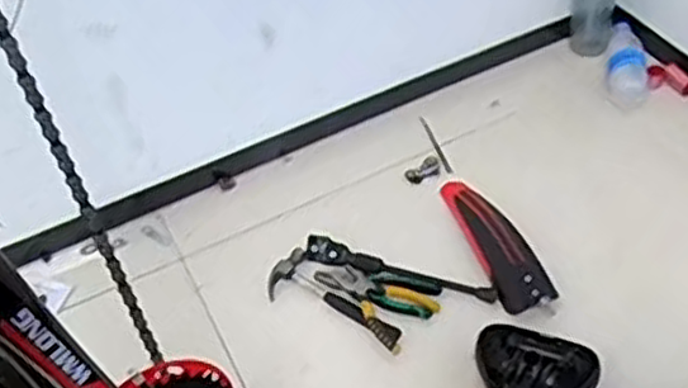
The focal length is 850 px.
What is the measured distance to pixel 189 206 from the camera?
4.663 feet

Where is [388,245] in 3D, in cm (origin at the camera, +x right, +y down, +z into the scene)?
(7.1, 8.2, 134.7)

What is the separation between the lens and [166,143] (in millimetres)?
1322

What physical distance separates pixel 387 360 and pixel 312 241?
233mm

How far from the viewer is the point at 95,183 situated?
1.309 m

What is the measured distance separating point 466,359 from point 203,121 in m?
0.559

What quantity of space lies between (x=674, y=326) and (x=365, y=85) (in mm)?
693

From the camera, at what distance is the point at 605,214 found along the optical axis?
1.296 metres

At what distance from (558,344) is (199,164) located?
0.636 meters

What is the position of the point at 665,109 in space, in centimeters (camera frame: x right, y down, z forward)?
(54.9, -14.4, 143.7)

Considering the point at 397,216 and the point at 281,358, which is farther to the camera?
the point at 397,216

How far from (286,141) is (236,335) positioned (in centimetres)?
38.1

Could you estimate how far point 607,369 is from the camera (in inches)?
43.39

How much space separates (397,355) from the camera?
117.5cm

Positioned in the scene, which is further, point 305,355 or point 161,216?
point 161,216

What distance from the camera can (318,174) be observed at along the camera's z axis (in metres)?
1.494

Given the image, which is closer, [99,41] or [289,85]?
[99,41]

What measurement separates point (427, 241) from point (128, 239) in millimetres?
472

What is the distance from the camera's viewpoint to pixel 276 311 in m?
1.241

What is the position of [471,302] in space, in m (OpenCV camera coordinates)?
(0.184, 0.156, 1.213)

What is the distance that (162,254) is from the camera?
1308 millimetres
